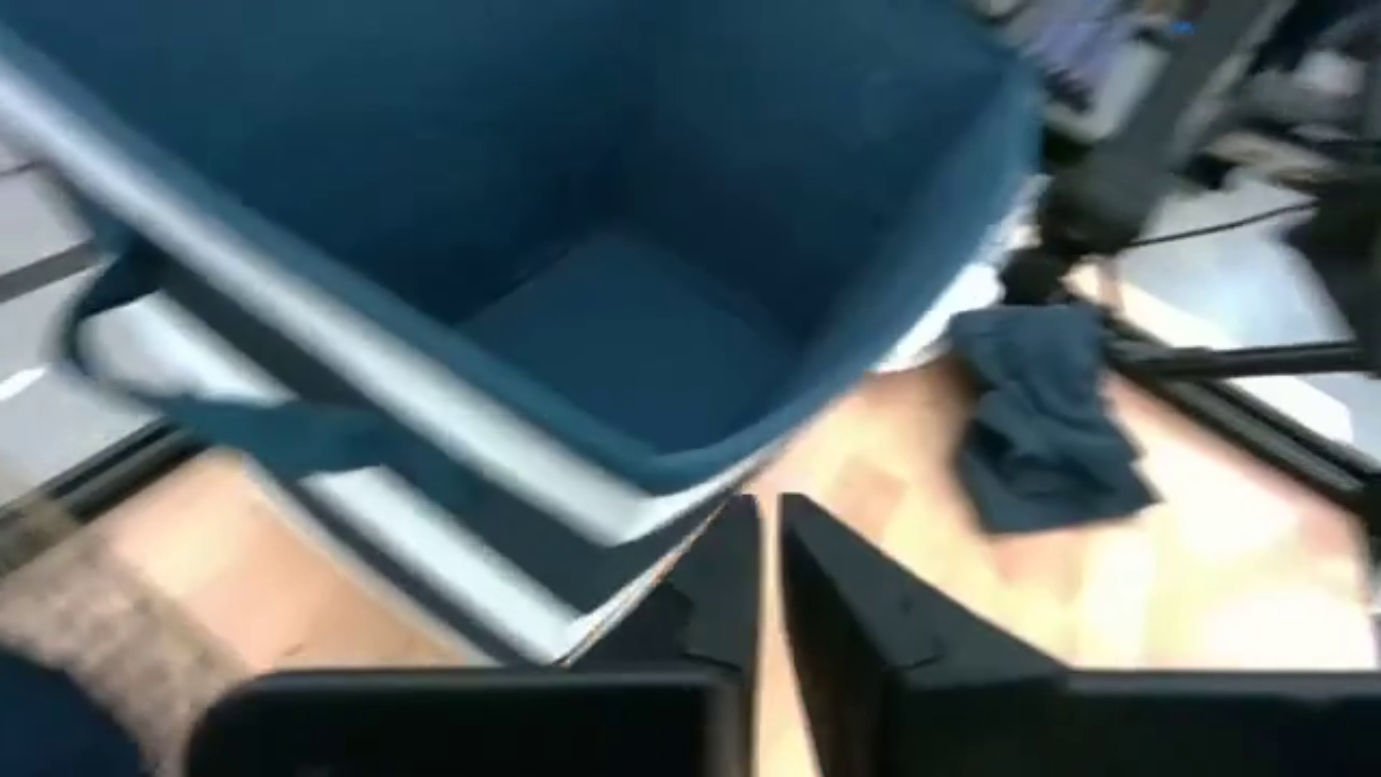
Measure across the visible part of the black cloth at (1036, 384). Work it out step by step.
Actual span: about 17.9 cm
Edges: (1022, 308), (1064, 526)
Apparent span = sqrt((1064 - 1022)^2 + (526 - 308)^2) = 222 px
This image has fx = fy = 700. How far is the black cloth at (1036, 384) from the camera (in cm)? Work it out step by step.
Depth = focal length * actual span / apparent span = 700 * 17.9 / 222 = 56.4 cm
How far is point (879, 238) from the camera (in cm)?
47.5
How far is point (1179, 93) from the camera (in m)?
0.58
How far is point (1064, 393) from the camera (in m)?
0.55
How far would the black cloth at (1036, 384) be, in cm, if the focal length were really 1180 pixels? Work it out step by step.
Depth = focal length * actual span / apparent span = 1180 * 17.9 / 222 = 95.1 cm
